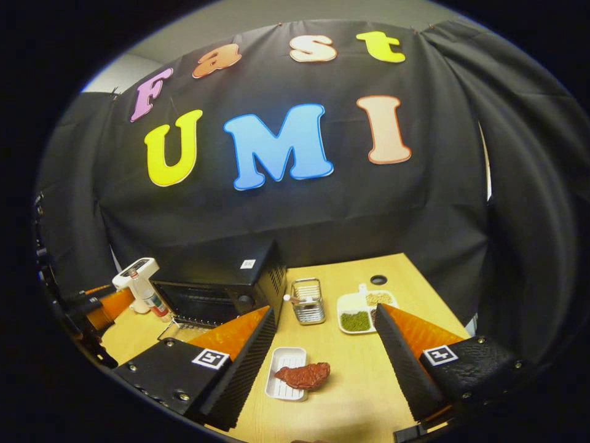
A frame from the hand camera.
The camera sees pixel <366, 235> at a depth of 65.5 cm.
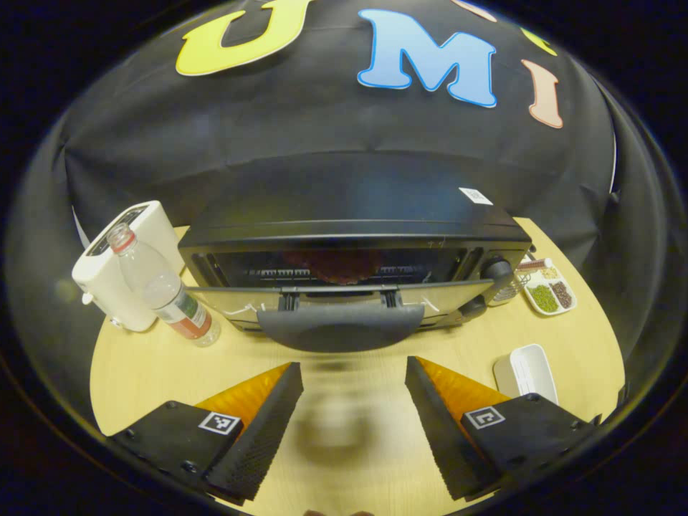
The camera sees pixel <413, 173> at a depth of 26.7 cm.
